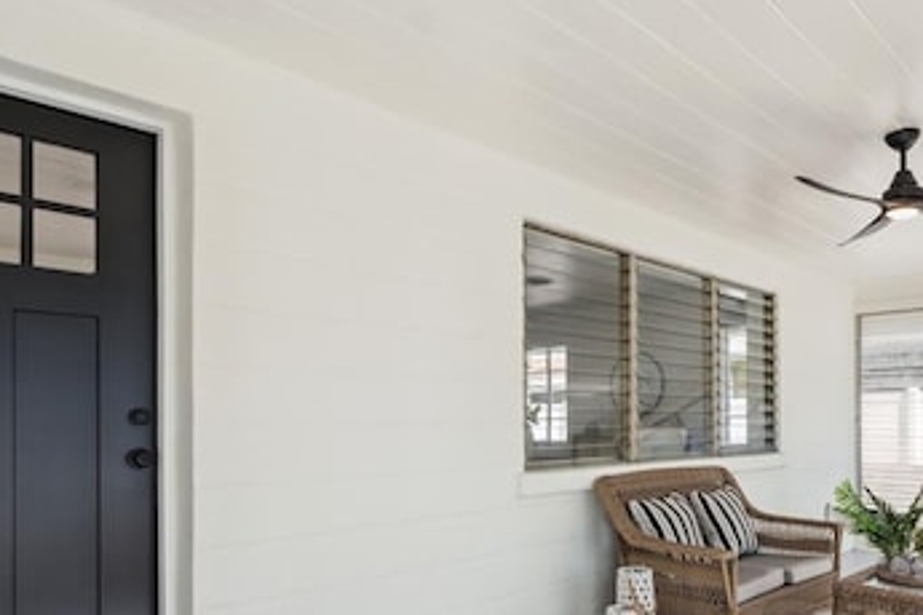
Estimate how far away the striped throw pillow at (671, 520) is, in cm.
379.5
